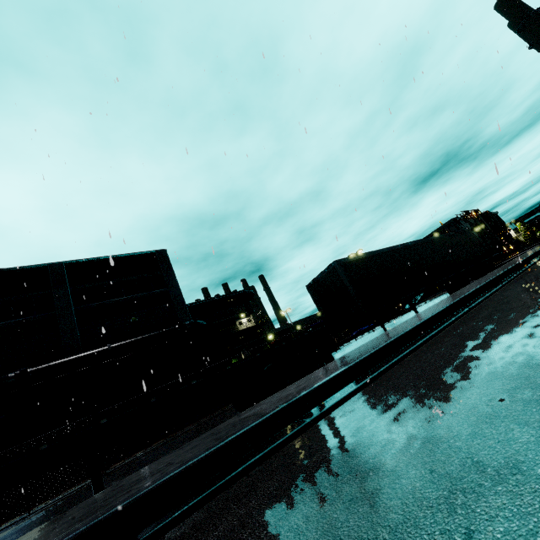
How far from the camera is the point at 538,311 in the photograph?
3.07m

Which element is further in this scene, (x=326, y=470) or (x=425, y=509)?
(x=326, y=470)

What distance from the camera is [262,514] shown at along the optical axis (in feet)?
5.35

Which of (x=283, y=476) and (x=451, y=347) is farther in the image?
(x=451, y=347)

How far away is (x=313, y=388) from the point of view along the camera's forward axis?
147 inches

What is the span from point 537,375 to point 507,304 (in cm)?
373

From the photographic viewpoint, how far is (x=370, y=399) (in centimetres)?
294

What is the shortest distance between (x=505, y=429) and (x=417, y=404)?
2.97 ft

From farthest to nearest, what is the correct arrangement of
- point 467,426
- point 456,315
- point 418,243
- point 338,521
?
point 418,243
point 456,315
point 467,426
point 338,521

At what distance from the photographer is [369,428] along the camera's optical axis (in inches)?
84.4

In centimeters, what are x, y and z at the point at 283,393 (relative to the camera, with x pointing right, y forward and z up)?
(27, 529, -242)

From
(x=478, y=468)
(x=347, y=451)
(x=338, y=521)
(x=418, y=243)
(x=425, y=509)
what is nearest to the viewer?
(x=425, y=509)

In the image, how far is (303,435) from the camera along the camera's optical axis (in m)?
2.85

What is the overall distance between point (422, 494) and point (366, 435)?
3.12ft

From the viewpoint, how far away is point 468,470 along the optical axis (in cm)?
113

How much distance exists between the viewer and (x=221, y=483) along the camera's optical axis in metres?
2.40

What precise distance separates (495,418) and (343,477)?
2.90 feet

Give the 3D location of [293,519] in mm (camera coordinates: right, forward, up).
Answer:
(122, 1419, -1310)

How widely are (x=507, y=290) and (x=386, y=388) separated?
17.5 feet

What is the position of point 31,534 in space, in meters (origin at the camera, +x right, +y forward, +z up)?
(-3.04, 3.44, -3.37)

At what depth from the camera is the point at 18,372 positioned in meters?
15.8

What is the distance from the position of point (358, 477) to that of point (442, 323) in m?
5.11

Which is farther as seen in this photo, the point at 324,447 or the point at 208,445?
the point at 208,445
